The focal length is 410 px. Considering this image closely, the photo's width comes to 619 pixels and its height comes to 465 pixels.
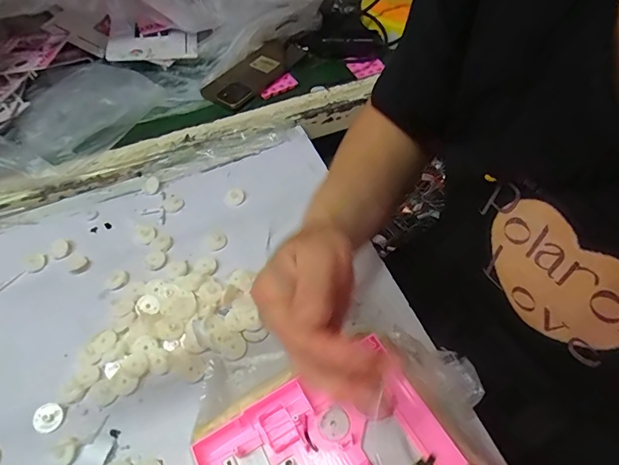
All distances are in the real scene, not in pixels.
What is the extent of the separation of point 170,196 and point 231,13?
28.5 centimetres

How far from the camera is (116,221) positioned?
1.610 ft

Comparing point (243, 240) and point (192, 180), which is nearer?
point (243, 240)

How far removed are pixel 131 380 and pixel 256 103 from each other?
39.7 centimetres

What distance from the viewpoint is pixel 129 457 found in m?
0.335

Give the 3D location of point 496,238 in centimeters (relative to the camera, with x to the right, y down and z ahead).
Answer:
(12.8, 0.4, 28.2)

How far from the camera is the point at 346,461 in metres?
0.294

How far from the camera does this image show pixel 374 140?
38.7cm

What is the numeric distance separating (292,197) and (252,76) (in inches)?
9.38

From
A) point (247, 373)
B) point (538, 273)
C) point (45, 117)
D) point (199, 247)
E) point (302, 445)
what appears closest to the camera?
point (538, 273)

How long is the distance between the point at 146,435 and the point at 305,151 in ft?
1.174

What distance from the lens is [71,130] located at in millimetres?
572

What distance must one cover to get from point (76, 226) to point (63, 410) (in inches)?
8.57

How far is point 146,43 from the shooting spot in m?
0.670

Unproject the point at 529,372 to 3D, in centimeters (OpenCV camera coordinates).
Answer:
(21.3, 13.5, 39.8)

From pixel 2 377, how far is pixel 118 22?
56.3cm

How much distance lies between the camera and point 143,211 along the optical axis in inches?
19.48

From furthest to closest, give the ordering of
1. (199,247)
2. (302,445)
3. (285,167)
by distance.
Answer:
(285,167) → (199,247) → (302,445)

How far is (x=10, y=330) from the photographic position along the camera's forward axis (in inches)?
16.01

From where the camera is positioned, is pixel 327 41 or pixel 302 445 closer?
pixel 302 445

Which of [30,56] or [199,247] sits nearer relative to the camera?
[199,247]

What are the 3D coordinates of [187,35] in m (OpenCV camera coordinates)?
(-0.197, -0.319, 0.665)

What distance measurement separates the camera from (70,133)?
56.9 cm
